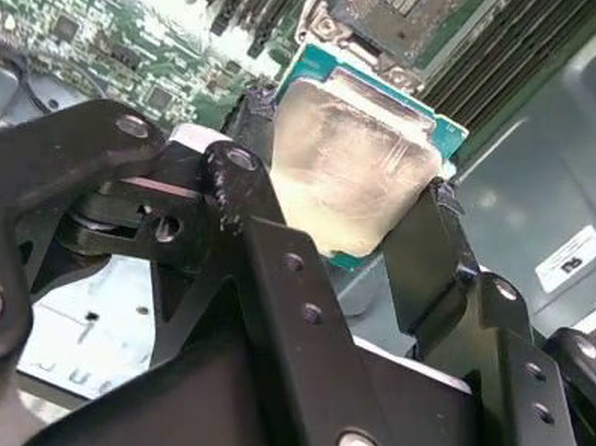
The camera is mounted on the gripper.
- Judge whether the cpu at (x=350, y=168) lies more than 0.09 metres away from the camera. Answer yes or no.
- Yes
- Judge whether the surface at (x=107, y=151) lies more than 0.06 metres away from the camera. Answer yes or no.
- Yes
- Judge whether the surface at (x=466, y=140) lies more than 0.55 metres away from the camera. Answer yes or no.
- No
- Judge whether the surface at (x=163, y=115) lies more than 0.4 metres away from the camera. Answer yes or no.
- No
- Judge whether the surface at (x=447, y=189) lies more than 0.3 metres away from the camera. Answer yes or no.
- No
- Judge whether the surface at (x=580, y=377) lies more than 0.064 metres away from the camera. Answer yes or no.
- Yes
